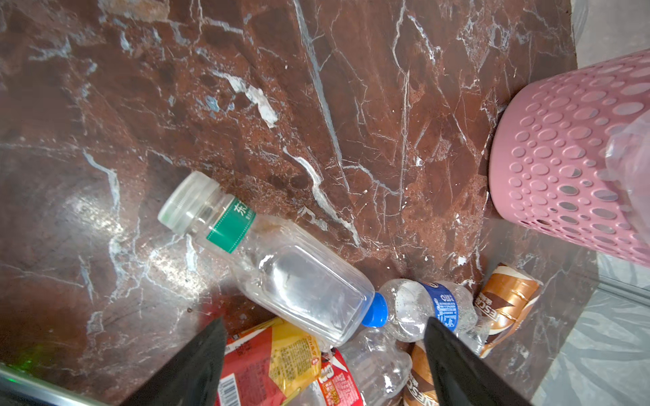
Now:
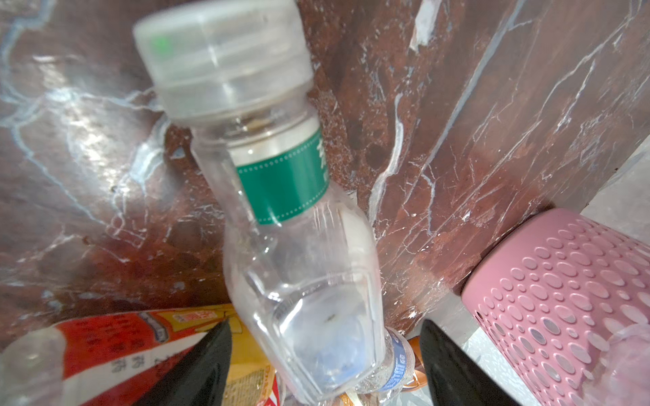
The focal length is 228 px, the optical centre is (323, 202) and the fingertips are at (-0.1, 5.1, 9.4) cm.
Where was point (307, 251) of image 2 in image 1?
[256, 251]
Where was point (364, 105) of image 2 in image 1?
[269, 166]
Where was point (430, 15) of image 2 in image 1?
[267, 109]
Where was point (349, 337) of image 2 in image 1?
[320, 284]
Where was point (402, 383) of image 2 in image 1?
[469, 320]
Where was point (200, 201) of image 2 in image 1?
[224, 264]
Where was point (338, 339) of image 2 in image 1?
[310, 287]
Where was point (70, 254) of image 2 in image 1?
[186, 321]
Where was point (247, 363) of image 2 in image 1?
[290, 337]
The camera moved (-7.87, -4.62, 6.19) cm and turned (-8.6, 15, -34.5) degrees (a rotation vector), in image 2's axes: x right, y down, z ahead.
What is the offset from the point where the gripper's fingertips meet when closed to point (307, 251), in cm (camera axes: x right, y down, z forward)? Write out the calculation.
Same point in image 1: (256, 251)
Lens distortion: small
With the camera's turn undone = (256, 251) rotated by (8.6, -15, 34.5) degrees = (180, 151)
Parallax in x = 180 − 307 = -127 px
Pixels from centre = 180 − 323 = -143 px
Depth = (focal length × move right − pixels from centre × move ahead) ÷ parallax = (228 × (-7.87) − (-143) × 6.19) ÷ (-127) = (-1794.36 − (-885.17)) ÷ (-127) = -909.19 ÷ (-127) = 7.2 cm
Right of the camera = (x − centre x) × depth ÷ focal length = (307 − 323) × 7.2 ÷ 228 = -0.5 cm
Down from the camera = (y − centre y) × depth ÷ focal length = (251 − 202) × 7.2 ÷ 228 = 1.5 cm
From the fingertips = (right, down, depth) − fingertips = (-0.5, 1.5, 7.2) − (-0.1, 5.1, 9.4) = (-0.4, -3.6, -2.2) cm
Is that point where the fingertips would close? no
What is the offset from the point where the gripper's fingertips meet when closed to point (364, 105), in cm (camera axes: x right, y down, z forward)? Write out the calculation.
Same point in image 1: (269, 166)
Lens distortion: small
With the camera's turn undone = (269, 166) rotated by (8.6, -15, 34.5) degrees = (246, 80)
Parallax in x = 246 − 364 = -118 px
Pixels from centre = 246 − 323 = -77 px
Depth = (focal length × move right − pixels from centre × move ahead) ÷ parallax = (228 × (-7.87) − (-77) × 6.19) ÷ (-118) = (-1794.36 − (-476.63)) ÷ (-118) = -1317.73 ÷ (-118) = 11.2 cm
Right of the camera ≈ 2.0 cm
Down from the camera ≈ -4.4 cm
From the fingertips = (right, down, depth) − fingertips = (2.0, -4.4, 11.2) − (-0.1, 5.1, 9.4) = (2.1, -9.5, 1.8) cm
Is that point where the fingertips would close? no
